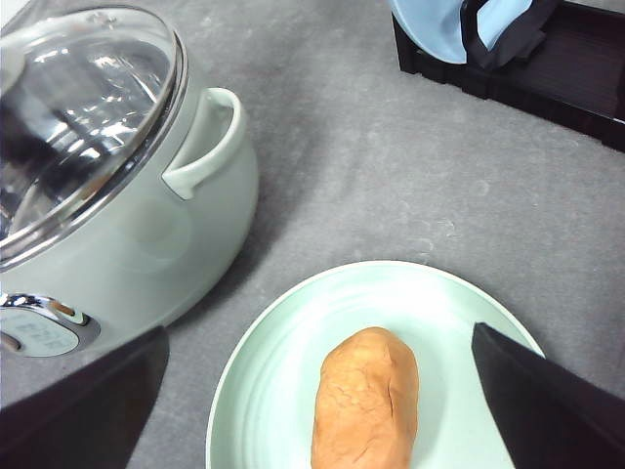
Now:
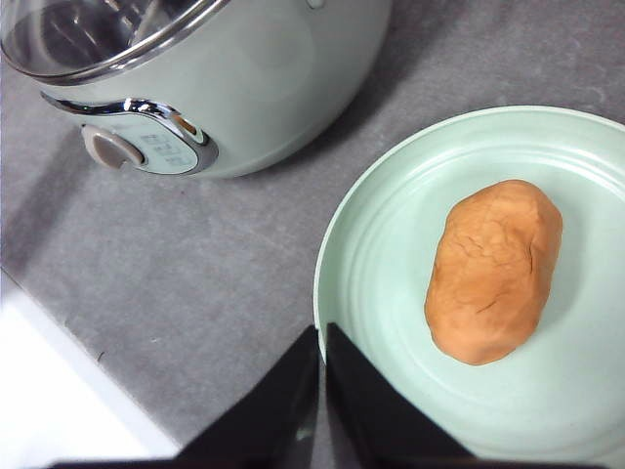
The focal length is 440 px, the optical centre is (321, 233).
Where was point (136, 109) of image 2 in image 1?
[12, 304]
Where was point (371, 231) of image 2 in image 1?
[259, 385]
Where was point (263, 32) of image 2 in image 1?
[139, 224]
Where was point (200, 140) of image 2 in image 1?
[80, 320]
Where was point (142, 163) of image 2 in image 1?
[18, 349]
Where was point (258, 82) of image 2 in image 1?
[138, 264]
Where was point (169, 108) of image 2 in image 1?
[47, 298]
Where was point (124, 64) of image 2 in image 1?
[0, 266]
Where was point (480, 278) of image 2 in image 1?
[353, 427]
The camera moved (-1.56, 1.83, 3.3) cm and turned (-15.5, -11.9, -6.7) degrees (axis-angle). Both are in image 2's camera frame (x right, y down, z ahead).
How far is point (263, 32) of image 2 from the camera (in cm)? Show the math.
Match in image 1: (139, 224)
Lens distortion: small
With the camera's turn undone = (139, 224) rotated by (15.5, 11.9, 6.7) degrees = (242, 89)
Parallax in y = 89 - 32 = 57 px
Pixels from centre = 89 - 233 = -144 px
Depth = (focal length * move down - pixels from centre * move ahead) / parallax = (440 * 1.83 - (-144) * 3.3) / 57 = (805.2 - (-475.2)) / 57 = 1280.4 / 57 = 22.5 cm
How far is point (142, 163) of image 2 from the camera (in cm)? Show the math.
Match in image 1: (18, 349)
Lens distortion: small
With the camera's turn undone = (18, 349) rotated by (15.5, 11.9, 6.7) degrees = (139, 195)
Parallax in y = 195 - 163 = 32 px
Pixels from centre = 195 - 233 = -38 px
Depth = (focal length * move down - pixels from centre * move ahead) / parallax = (440 * 1.83 - (-38) * 3.3) / 32 = (805.2 - (-125.4)) / 32 = 930.6 / 32 = 29.1 cm
